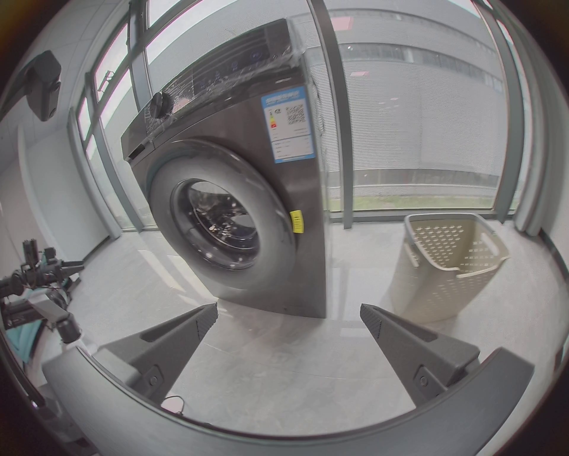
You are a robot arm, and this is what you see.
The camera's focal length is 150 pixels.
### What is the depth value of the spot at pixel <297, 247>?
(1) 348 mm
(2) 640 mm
(1)

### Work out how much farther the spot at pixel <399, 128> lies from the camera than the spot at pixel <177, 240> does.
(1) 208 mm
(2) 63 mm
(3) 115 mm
(1)

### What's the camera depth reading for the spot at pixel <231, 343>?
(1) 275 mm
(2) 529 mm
(2)

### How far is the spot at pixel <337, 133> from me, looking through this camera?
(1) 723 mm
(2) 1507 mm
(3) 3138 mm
(1)

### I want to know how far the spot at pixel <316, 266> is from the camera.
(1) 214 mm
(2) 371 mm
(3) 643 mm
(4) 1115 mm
(2)

